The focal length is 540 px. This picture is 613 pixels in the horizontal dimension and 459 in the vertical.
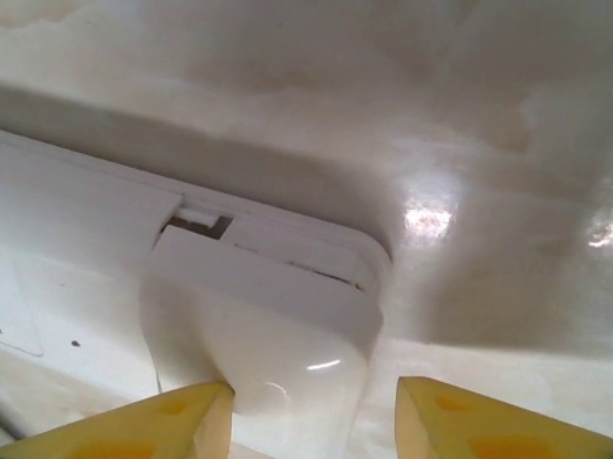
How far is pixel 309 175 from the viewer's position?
0.278 ft

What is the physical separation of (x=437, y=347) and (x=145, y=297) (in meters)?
0.053

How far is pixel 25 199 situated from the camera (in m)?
0.088

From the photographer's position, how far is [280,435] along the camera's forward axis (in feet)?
0.324

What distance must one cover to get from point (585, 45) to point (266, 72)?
42 millimetres

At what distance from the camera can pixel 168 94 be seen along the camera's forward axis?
0.274ft

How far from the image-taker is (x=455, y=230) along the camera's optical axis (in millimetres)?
83

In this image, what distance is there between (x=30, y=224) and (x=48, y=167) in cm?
1.1

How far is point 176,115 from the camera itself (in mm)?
85

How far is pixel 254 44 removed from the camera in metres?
0.074

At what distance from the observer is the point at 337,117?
0.253ft

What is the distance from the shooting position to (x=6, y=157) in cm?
9.1

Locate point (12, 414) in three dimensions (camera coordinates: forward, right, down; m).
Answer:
(0.179, -0.097, 0.061)

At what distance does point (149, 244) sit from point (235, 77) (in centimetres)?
2.9

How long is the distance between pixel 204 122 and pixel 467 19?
0.043 meters

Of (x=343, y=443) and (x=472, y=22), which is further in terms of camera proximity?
(x=343, y=443)

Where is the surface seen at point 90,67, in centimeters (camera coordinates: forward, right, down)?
(8.5, -3.5, -2.6)

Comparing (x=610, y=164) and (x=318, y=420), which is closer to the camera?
(x=610, y=164)

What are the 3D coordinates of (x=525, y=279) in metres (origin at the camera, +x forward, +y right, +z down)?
(0.085, 0.035, 0.008)

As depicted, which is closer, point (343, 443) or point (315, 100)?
point (315, 100)
